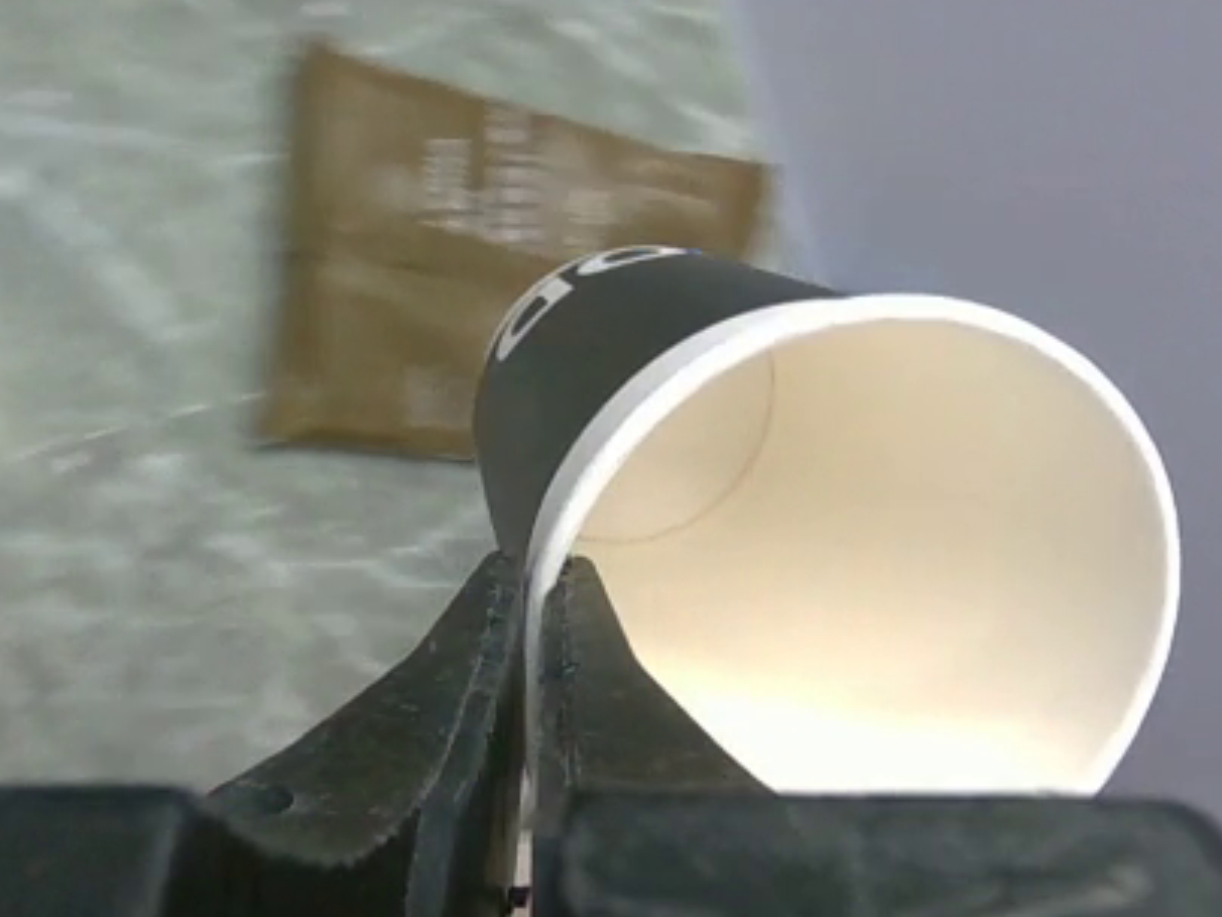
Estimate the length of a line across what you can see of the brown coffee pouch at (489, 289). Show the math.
True size ≈ 19.2 cm
Edge pixels: (443, 456), (538, 112)
Size in the image = sqrt((538 - 443)^2 + (456 - 112)^2) = 357 px
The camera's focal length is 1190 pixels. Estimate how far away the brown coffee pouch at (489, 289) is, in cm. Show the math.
Depth = focal length * true size / size in the image = 1190 * 19.2 / 357 = 64.0 cm
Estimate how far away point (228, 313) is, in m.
0.55
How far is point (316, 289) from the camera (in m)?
0.55
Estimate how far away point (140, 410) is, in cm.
52.0
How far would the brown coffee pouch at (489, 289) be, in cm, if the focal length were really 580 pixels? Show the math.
Depth = focal length * true size / size in the image = 580 * 19.2 / 357 = 31.2 cm
